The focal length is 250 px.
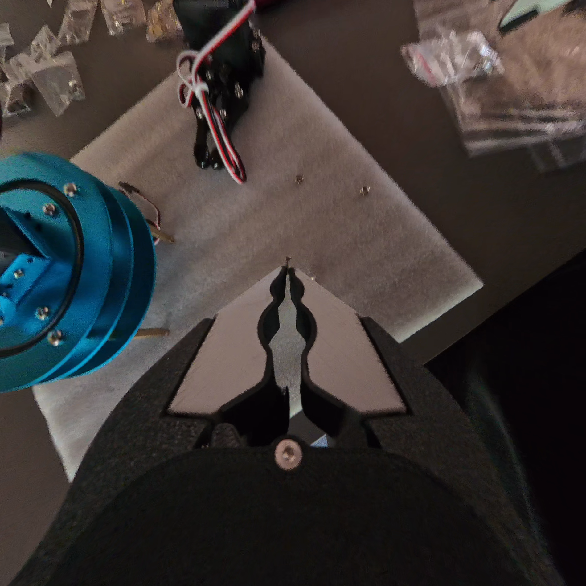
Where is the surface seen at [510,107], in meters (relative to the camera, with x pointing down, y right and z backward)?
(-0.120, 0.141, -0.163)

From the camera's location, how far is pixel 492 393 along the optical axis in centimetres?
14.3

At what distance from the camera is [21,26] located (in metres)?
0.26

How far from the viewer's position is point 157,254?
192mm

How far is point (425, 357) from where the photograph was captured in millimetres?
155

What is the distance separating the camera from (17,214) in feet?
0.41

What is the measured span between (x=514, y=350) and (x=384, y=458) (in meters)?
0.14

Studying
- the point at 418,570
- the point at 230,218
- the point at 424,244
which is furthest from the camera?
the point at 230,218

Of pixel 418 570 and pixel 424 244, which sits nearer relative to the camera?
pixel 418 570

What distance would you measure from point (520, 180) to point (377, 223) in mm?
90

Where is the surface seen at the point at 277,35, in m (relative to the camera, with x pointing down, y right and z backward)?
(-0.207, -0.013, -0.201)

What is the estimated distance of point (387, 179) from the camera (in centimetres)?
17.0

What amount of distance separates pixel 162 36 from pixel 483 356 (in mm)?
356

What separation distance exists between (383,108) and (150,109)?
0.622ft

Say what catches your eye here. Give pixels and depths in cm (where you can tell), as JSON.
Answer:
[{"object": "small metal screw", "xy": [287, 261]}, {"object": "white foam mat", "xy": [348, 241], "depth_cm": 16.9}]

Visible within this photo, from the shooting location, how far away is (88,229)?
0.383ft

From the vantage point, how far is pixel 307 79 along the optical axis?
19.1 centimetres

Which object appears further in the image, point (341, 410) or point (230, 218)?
point (230, 218)
